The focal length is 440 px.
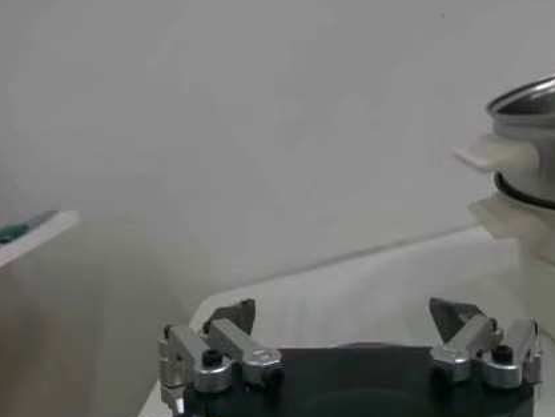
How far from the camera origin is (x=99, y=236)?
792 millimetres

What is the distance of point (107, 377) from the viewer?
880 mm

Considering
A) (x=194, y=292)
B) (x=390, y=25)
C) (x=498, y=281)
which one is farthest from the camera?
(x=194, y=292)

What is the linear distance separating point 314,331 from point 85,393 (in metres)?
0.590

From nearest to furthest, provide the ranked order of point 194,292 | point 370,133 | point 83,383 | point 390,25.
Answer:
point 390,25, point 370,133, point 194,292, point 83,383

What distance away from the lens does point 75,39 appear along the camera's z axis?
27.39 inches

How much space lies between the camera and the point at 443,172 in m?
0.676

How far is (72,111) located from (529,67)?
2.327ft

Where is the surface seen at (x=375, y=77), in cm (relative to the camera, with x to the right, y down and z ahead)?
(14.9, -19.6, 65.0)

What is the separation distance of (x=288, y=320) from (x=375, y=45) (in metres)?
0.414

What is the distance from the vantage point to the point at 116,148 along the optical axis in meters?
0.739

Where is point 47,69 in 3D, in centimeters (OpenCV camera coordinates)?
(-35.7, -21.6, 71.6)

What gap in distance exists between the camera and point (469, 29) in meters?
0.612

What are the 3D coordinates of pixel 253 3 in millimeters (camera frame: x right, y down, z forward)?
(-34, -300, 645)

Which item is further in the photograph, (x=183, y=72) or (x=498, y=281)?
(x=183, y=72)

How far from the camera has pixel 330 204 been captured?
2.355ft

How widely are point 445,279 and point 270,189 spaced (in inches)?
12.10

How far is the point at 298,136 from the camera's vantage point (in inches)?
27.29

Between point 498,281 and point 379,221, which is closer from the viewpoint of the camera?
point 498,281

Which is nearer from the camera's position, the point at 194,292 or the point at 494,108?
the point at 494,108

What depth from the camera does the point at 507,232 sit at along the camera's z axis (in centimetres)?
35.0

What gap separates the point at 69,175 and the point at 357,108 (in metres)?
0.488

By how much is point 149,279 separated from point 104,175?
0.196 meters
